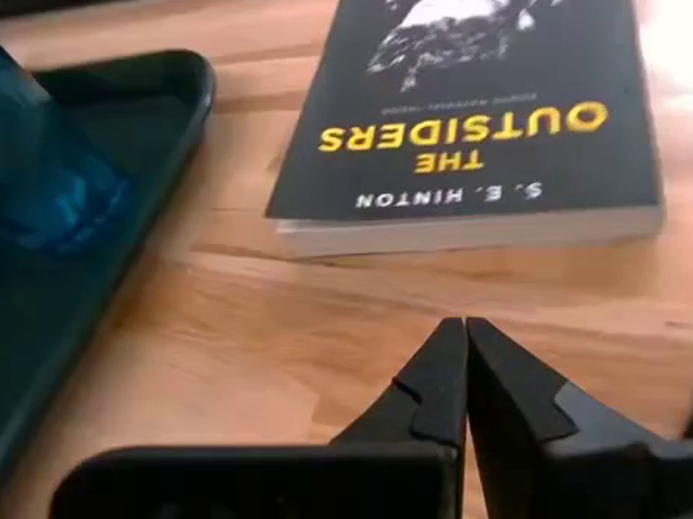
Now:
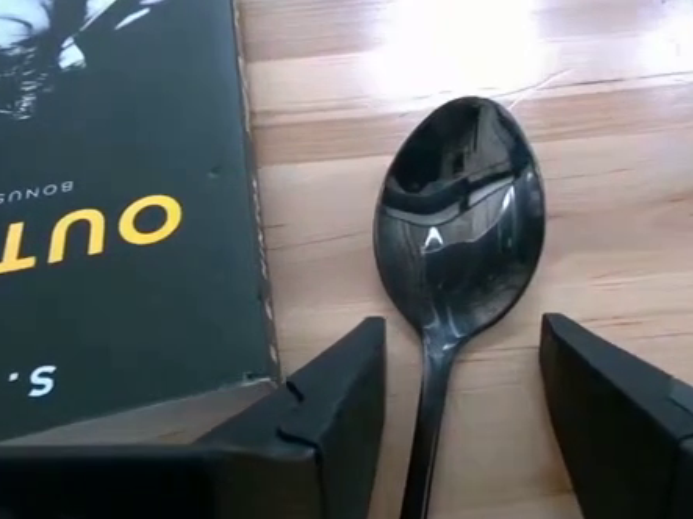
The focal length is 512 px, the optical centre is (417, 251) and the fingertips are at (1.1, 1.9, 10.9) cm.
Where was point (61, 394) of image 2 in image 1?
[546, 197]
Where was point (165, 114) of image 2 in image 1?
[588, 56]
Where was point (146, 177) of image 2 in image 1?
[580, 92]
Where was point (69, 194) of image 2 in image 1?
[534, 100]
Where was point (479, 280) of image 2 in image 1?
out of view
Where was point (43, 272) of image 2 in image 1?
[527, 139]
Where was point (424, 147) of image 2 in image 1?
out of view
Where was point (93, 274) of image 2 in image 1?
[555, 142]
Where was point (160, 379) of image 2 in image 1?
[600, 197]
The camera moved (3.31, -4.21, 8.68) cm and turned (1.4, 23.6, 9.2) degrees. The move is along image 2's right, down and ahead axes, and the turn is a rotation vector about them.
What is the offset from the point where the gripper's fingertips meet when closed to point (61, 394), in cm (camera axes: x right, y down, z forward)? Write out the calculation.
Same point in image 1: (546, 197)
Lens distortion: small
Without the rotation = (546, 197) rotated by (-1.4, -23.6, -9.2) degrees = (323, 208)
Disparity in x = 323 − 61 = 262 px
Pixels from centre = 323 − 417 = -94 px
Depth = (focal length × move right − pixels from centre × move ahead) ÷ disparity = (512 × 3.31 − (-94) × 8.68) ÷ 262 = (1694.72 − (-815.92)) ÷ 262 = 2510.64 ÷ 262 = 9.6 cm
Right of the camera = (x − centre x) × depth ÷ focal length = (61 − 417) × 9.6 ÷ 512 = -6.7 cm
Down from the camera = (y − centre y) × depth ÷ focal length = (394 − 251) × 9.6 ÷ 512 = 2.7 cm
From the fingertips = (right, down, depth) − fingertips = (-6.7, 2.7, 9.6) − (1.1, 1.9, 10.9) = (-7.8, 0.8, -1.3) cm
Is that point where the fingertips would close? no
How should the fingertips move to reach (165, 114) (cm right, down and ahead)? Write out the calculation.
Same point in image 1: (588, 56)
Lens distortion: small
Without the rotation = (588, 56) rotated by (-1.4, -23.6, -9.2) degrees = (341, 70)
Disparity in x = 341 − 165 = 176 px
Pixels from centre = 341 − 417 = -76 px
Depth = (focal length × move right − pixels from centre × move ahead) ÷ disparity = (512 × 3.31 − (-76) × 8.68) ÷ 176 = (1694.72 − (-659.68)) ÷ 176 = 2354.4 ÷ 176 = 13.4 cm
Right of the camera = (x − centre x) × depth ÷ focal length = (165 − 417) × 13.4 ÷ 512 = -6.6 cm
Down from the camera = (y − centre y) × depth ÷ focal length = (114 − 251) × 13.4 ÷ 512 = -3.6 cm
From the fingertips = (right, down, depth) − fingertips = (-6.6, -3.6, 13.4) − (1.1, 1.9, 10.9) = (-7.7, -5.5, 2.5) cm
Is that point where the fingertips would close? no
